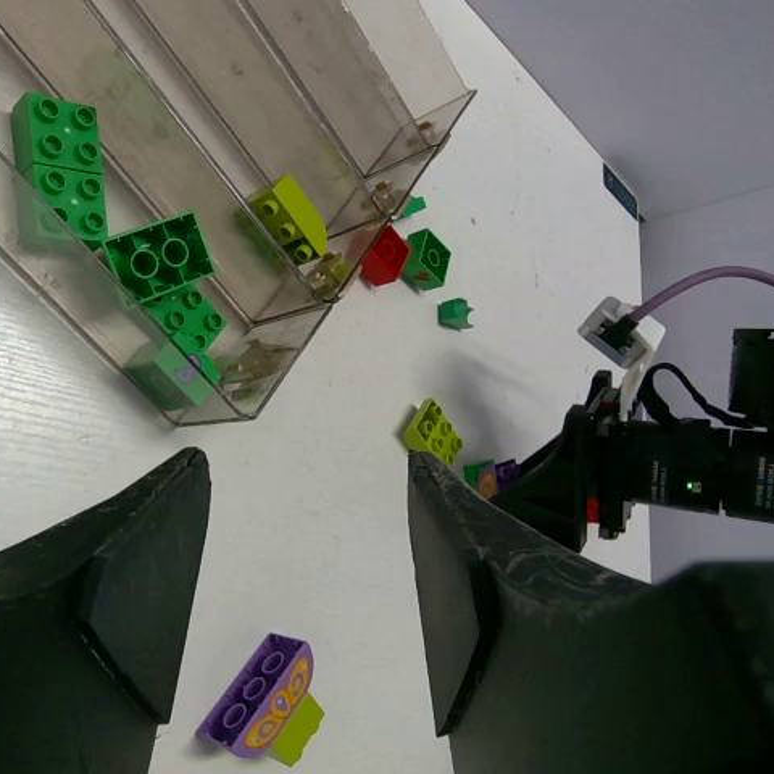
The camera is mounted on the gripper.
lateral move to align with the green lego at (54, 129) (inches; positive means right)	-5
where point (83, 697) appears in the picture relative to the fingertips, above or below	below
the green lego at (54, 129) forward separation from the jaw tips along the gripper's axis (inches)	7
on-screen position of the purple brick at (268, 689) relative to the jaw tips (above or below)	below
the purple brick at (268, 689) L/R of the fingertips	left
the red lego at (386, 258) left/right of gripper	right
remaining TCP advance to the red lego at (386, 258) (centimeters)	26
